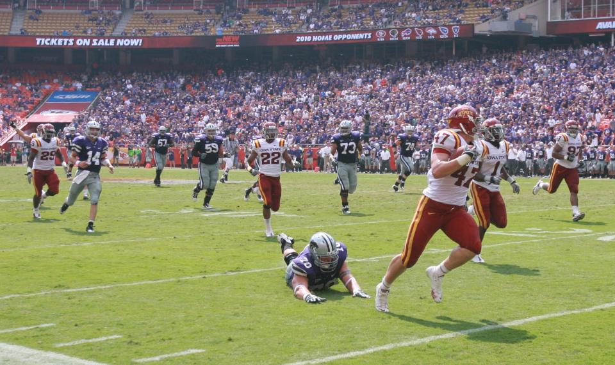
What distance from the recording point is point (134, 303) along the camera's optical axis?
809 centimetres

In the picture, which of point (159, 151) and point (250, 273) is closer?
point (250, 273)

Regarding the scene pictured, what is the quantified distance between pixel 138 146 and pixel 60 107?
10265mm

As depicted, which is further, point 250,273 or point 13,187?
point 13,187

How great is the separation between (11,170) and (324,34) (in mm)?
20553

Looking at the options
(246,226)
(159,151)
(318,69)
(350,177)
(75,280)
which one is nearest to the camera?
(75,280)

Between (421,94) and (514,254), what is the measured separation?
31.9m

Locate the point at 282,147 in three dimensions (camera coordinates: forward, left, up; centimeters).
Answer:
(1451, 43, 61)

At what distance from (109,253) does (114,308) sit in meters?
3.85

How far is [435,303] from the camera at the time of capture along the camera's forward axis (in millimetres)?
8039

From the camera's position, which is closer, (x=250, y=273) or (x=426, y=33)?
(x=250, y=273)

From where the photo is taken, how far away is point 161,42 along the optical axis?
55906mm

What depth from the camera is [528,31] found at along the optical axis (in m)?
43.9

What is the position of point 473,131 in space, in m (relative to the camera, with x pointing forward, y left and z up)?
(7.45, -1.49, 0.46)

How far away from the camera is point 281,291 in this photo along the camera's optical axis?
8742mm

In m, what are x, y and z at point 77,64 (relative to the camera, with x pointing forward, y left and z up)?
(60.62, 16.87, 8.63)

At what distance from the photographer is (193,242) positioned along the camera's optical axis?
12.9 meters

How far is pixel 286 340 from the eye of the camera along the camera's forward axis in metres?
6.56

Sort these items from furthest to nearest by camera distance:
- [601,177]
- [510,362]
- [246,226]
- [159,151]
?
[601,177], [159,151], [246,226], [510,362]

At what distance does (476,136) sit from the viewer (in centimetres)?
761

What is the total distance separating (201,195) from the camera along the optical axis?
73.5 feet

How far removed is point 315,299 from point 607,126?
94.2 ft

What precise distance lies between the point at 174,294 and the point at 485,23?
39087 mm
